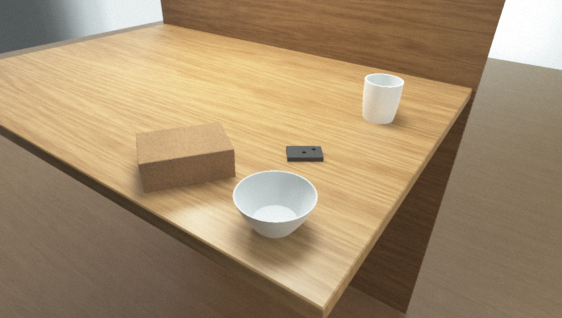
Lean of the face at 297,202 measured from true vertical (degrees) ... 31 degrees
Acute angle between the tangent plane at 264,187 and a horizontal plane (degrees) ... 63 degrees
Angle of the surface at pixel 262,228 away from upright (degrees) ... 27 degrees
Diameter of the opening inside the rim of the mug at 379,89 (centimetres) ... 7.1 cm
